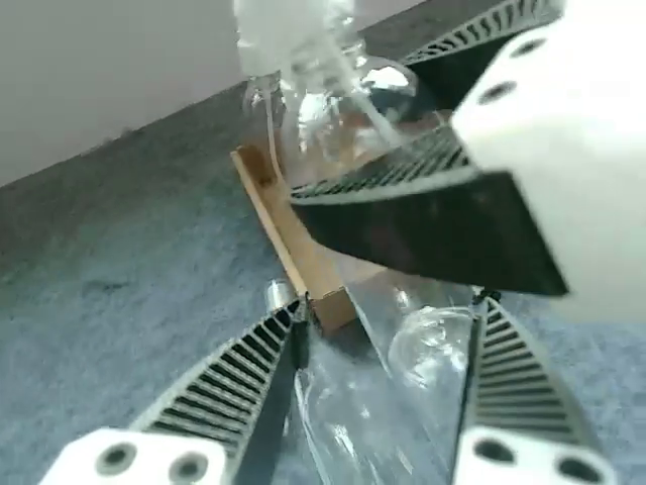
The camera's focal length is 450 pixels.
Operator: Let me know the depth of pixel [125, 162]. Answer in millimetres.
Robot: It's 422 mm away.
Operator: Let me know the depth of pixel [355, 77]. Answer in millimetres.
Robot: It's 106 mm away.
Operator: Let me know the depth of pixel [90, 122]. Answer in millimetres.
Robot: It's 431 mm away.
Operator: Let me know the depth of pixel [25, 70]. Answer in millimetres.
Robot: It's 383 mm away.
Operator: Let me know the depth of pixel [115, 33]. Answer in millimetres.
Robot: It's 390 mm away.
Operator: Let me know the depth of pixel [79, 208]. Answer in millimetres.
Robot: It's 395 mm away.
